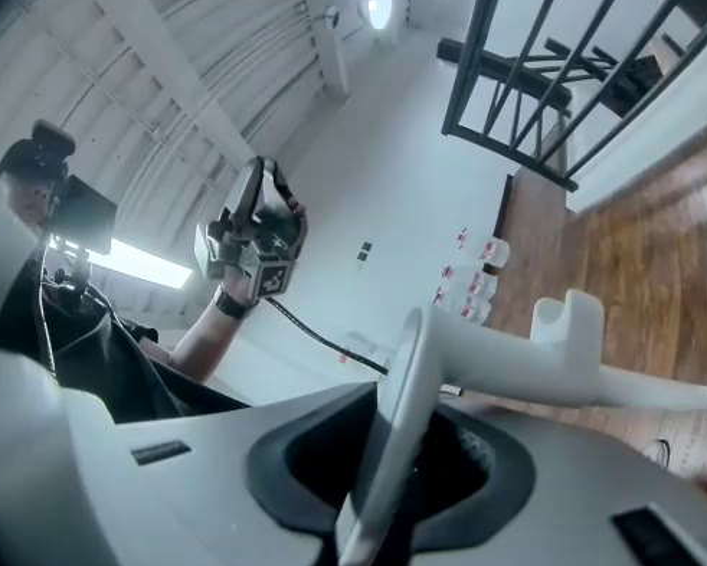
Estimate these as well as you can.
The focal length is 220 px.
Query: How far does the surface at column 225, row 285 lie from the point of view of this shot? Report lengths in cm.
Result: 30.4 cm
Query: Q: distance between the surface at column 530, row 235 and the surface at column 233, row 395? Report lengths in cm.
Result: 340.8 cm
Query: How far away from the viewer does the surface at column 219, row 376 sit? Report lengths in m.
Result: 2.358 m
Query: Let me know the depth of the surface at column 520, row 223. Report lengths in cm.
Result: 164.6 cm
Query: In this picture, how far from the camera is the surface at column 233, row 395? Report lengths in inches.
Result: 89.3 in
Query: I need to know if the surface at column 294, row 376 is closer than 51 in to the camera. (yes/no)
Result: no
